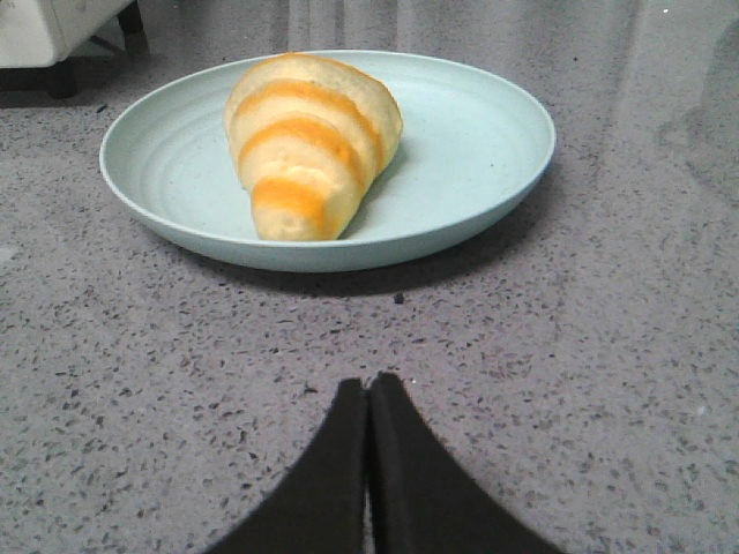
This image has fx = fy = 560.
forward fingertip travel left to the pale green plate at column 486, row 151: 18.5 centimetres
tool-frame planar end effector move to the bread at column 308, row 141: 2.5 centimetres to the left and 3.8 centimetres up
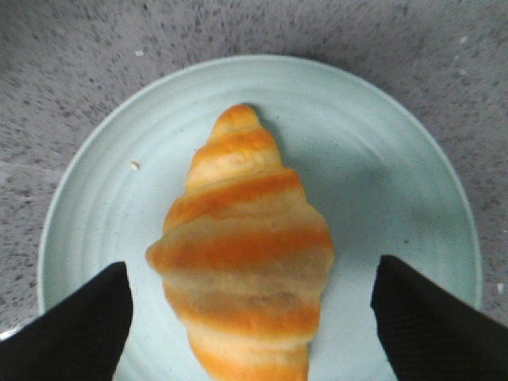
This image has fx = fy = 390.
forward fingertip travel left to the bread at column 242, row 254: 4.0 centimetres
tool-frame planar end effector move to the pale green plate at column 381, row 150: 6.7 centimetres to the right and 1.4 centimetres up
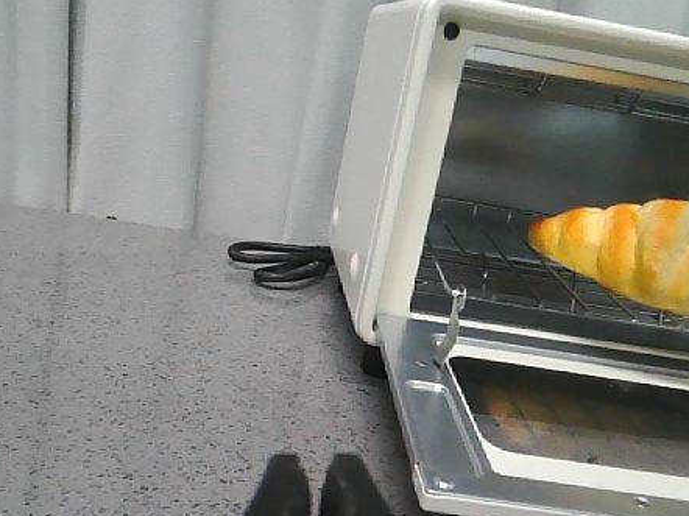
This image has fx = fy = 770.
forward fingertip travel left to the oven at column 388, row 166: 28.7 centimetres
